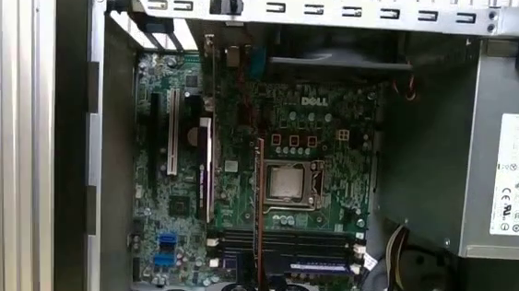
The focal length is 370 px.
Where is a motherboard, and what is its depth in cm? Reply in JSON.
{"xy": [213, 157], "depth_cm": 30.8}
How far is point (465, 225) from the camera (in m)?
0.236
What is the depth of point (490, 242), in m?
0.236
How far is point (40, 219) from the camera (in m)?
0.400
